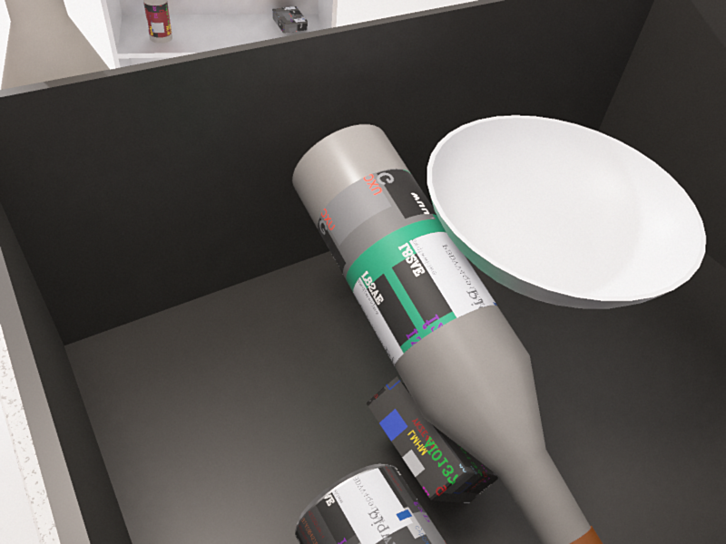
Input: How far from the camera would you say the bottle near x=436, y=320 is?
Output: 14.3 inches.
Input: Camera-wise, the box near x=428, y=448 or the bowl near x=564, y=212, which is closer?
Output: The box.
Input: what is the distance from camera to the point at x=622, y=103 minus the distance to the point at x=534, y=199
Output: 7.4 inches.
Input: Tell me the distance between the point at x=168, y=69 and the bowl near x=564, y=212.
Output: 11.6 inches.
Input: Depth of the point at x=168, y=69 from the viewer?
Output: 15.0 inches.
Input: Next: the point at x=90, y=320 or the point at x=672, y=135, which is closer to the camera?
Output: The point at x=90, y=320.
